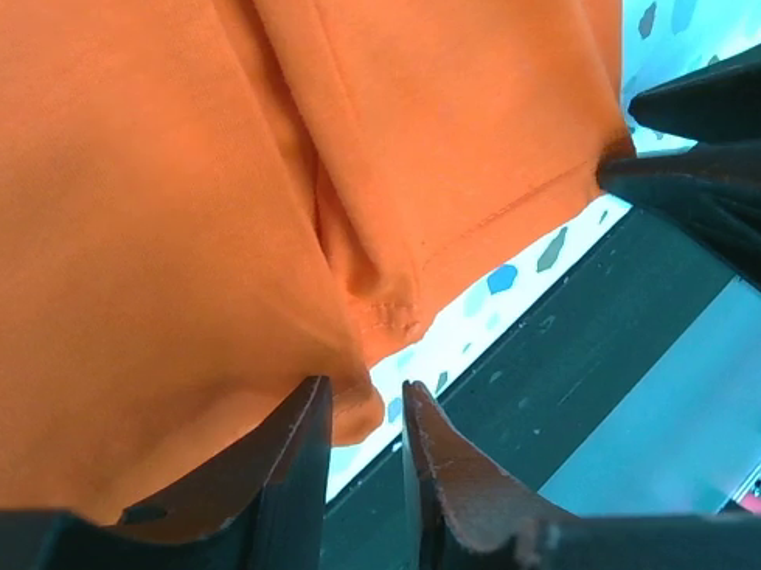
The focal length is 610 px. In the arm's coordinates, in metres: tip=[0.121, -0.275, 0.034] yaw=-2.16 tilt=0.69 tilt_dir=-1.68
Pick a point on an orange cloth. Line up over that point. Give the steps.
Orange cloth: pixel (210, 151)
Going straight down, the gripper lands at: (343, 367)
Error right in the picture ~ -0.024 m
Error up in the picture ~ 0.060 m
Picture right, in the arm's axes = (cos(yaw), sin(yaw)) = (cos(-2.16), sin(-2.16)) = (-0.556, -0.831)
Picture up, in the arm's axes = (-sin(yaw), cos(yaw)) = (0.831, -0.556)
Move = error right * picture right + error up * picture up = -0.024 * (-0.556, -0.831) + 0.060 * (0.831, -0.556) = (0.063, -0.013) m
Target = tip + move = (0.121, -0.275) + (0.063, -0.013) = (0.184, -0.288) m
Distance to move = sqrt(0.063**2 + (-0.013)**2) = 0.064 m
Already lined up (within 0.02 m)? 0.064 >= 0.02, so no
